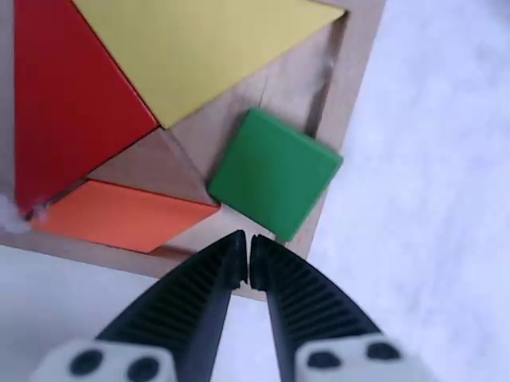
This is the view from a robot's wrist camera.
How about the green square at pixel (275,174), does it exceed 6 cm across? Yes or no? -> No
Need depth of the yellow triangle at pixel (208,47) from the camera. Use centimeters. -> 12.1 cm
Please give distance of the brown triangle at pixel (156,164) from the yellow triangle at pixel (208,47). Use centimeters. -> 4.6 cm
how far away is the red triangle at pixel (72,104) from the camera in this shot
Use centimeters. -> 12.6 cm
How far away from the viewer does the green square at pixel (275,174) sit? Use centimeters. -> 13.4 cm
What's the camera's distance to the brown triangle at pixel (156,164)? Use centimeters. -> 13.4 cm
